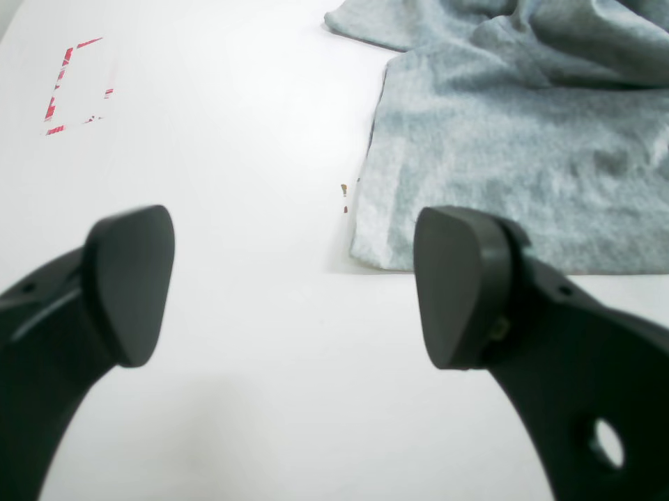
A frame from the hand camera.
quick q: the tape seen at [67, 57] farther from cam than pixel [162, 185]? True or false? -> True
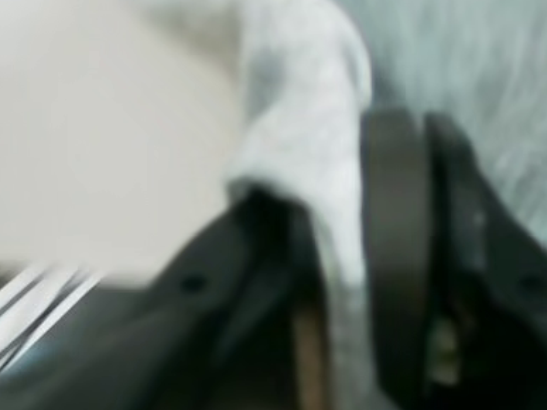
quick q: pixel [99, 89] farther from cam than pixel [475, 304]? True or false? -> True
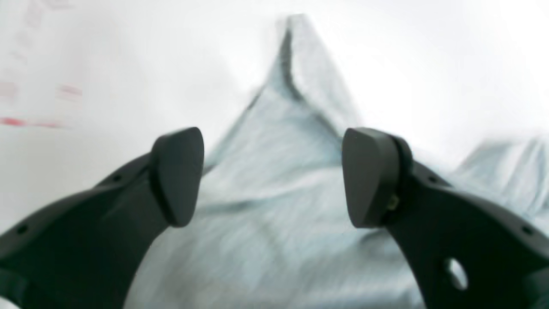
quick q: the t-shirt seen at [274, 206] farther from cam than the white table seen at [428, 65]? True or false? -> False
